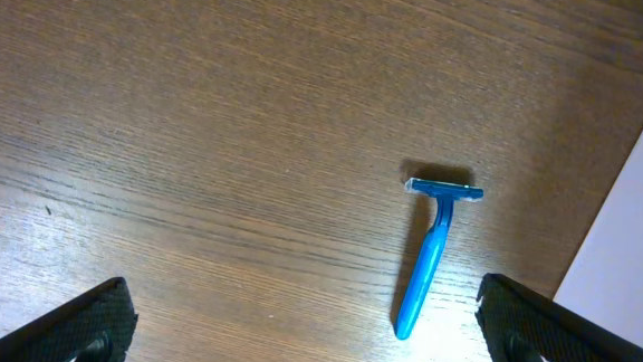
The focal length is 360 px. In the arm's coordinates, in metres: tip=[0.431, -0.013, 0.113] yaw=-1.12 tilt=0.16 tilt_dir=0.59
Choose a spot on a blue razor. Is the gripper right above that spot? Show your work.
Blue razor: at (449, 192)
Where the gripper would land: (313, 163)
Offset right in the picture ≈ 0.076 m
Offset up in the picture ≈ -0.012 m
Picture right, in the arm's axes = (cos(yaw), sin(yaw)) = (cos(-1.12), sin(-1.12)) = (0.436, -0.900)
Picture up, in the arm's axes = (-sin(yaw), cos(yaw)) = (0.900, 0.436)
Move = offset right × picture right + offset up × picture up = 0.076 × (0.436, -0.900) + (-0.012) × (0.900, 0.436) = (0.022, -0.074) m
Goal = tip + move = (0.431, -0.013) + (0.022, -0.074) = (0.453, -0.087) m
Length of the move = √(0.022² + (-0.074)²) = 0.077 m
Lined up (within 0.02 m)? 0.077 ≥ 0.02, so no
